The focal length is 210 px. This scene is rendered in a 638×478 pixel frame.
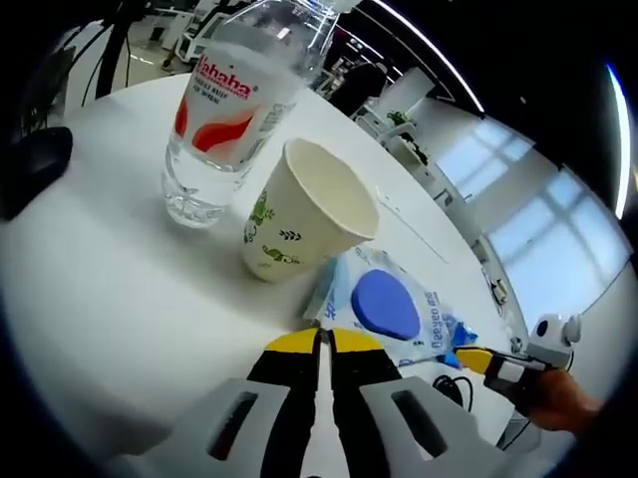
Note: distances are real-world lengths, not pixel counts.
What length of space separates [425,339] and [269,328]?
0.193 metres

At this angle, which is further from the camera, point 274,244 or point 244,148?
point 274,244

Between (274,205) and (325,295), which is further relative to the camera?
(325,295)

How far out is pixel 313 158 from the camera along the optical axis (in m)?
0.124

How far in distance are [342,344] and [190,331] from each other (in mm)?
83

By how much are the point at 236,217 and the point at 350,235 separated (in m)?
0.102

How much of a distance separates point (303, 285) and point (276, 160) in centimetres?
15.9

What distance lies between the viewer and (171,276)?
0.326 feet

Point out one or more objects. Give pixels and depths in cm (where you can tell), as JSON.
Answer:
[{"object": "black cable", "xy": [454, 383]}, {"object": "wipes pack", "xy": [384, 304], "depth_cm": 19.5}, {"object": "paper cup", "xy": [304, 219], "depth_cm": 9.5}, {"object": "white table", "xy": [110, 289]}, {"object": "clear water bottle", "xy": [234, 110]}]

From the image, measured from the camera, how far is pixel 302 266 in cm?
12.3

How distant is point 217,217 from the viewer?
0.135 metres

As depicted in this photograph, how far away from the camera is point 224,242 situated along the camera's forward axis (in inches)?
5.43

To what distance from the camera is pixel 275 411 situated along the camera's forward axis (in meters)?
0.047

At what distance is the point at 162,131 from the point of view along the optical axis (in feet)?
0.470

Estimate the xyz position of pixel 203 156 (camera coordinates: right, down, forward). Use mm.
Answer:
(-58, -38, 83)

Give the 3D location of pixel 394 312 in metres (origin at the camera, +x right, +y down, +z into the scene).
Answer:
(0.071, 0.077, 0.199)

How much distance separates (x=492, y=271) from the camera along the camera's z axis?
78.46 inches

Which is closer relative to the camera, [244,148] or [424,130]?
[244,148]
